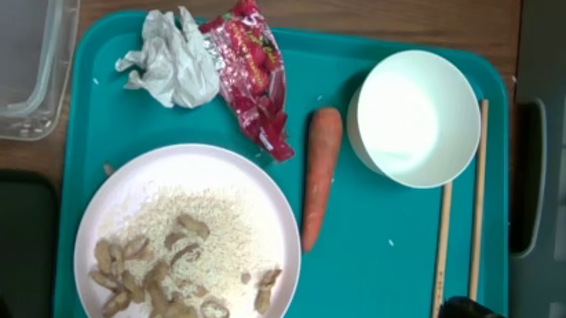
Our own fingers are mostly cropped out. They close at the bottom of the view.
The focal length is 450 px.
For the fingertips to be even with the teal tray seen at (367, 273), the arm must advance 10.0 inches.
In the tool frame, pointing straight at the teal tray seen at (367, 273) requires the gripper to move down.
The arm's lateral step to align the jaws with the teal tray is 5.2 inches to the right.
